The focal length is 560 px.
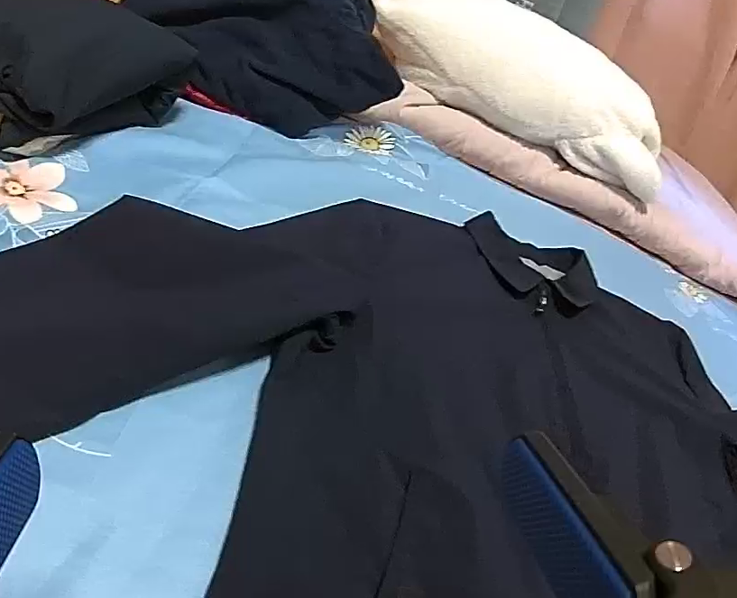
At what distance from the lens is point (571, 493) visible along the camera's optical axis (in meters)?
0.09

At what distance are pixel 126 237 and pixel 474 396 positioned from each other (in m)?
0.28

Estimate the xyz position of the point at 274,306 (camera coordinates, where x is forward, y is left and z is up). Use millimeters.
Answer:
(364, 62, -5)

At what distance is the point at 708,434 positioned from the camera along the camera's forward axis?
0.48m

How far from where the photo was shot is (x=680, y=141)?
146.3 cm

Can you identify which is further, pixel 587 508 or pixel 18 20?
pixel 18 20

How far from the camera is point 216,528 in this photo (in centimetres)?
26.1

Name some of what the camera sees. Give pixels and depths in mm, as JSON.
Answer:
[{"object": "navy jacket", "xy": [457, 413], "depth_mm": 392}]

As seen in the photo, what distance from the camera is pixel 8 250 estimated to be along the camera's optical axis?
12.59 inches

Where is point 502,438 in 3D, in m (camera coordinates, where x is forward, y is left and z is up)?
(0.389, -0.100, -0.101)

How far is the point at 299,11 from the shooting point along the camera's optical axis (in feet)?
2.09

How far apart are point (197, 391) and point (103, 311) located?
3.04 inches

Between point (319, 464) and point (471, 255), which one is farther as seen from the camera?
point (471, 255)

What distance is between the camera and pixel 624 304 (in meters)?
0.63

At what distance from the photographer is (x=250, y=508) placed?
27.1 cm

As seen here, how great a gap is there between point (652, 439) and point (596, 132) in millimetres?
528

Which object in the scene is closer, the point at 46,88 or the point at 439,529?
the point at 439,529

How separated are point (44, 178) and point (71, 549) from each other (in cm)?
34.7
